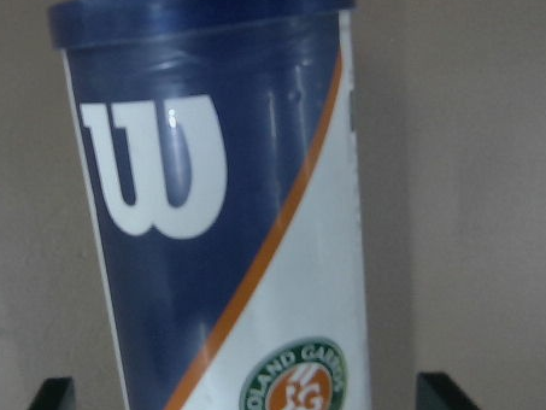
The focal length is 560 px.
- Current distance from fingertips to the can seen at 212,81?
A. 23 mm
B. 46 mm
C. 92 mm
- C.
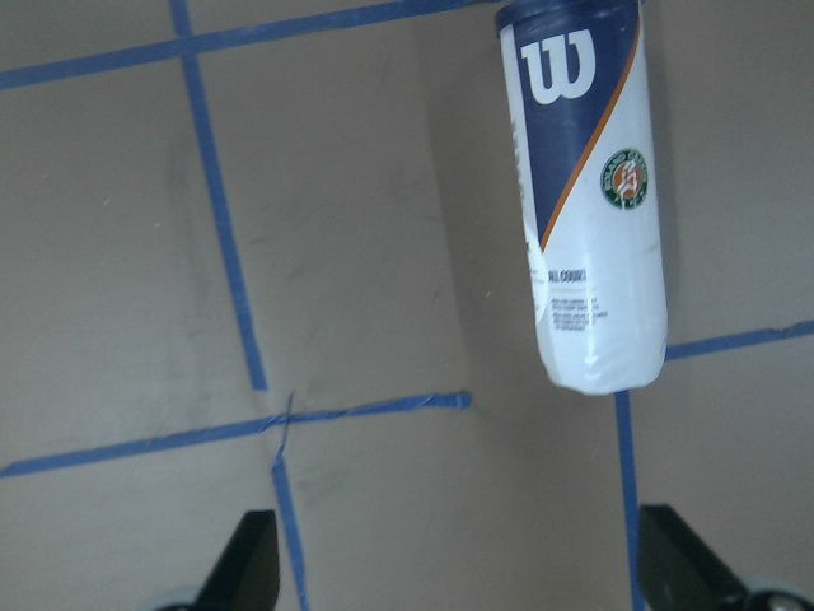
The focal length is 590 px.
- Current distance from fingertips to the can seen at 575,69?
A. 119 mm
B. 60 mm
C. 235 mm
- C.
